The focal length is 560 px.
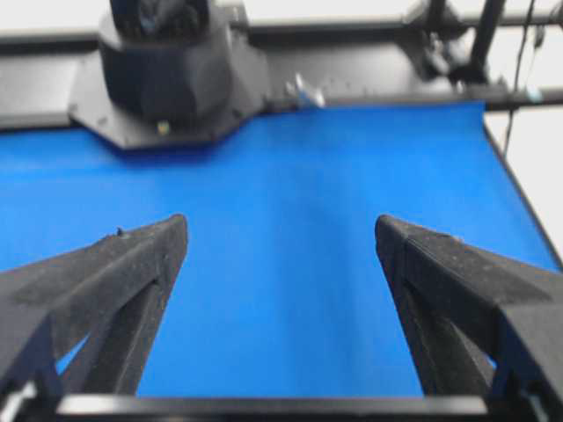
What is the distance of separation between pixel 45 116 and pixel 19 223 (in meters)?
0.128

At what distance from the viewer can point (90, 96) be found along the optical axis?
552mm

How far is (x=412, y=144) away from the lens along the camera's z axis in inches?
21.45

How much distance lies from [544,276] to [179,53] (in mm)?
429

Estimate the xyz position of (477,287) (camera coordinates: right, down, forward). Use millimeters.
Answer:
(37, 14, 100)

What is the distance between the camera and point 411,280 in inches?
5.30

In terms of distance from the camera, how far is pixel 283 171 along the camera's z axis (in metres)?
0.516

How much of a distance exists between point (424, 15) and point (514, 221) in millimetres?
315

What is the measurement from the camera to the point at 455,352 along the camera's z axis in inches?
5.03

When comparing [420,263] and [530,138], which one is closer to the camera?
[420,263]

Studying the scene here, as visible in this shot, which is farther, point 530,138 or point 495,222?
point 530,138

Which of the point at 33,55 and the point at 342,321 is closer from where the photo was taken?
the point at 342,321

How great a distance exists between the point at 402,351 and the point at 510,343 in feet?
1.064

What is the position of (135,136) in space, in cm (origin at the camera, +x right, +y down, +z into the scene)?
(-12.5, -6.4, 51.3)

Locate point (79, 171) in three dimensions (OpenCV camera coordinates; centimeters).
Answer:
(-17.6, -3.2, 51.1)

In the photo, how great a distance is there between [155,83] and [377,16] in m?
0.318

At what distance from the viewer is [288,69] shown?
2.074 ft

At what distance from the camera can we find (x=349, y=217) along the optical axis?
48.0 cm

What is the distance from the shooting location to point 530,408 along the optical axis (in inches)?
3.25

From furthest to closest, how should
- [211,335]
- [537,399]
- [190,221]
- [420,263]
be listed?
1. [190,221]
2. [211,335]
3. [420,263]
4. [537,399]

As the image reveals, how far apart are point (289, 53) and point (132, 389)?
1.884 feet

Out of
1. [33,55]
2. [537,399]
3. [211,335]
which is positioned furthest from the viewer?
[33,55]

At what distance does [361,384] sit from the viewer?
14.96 inches
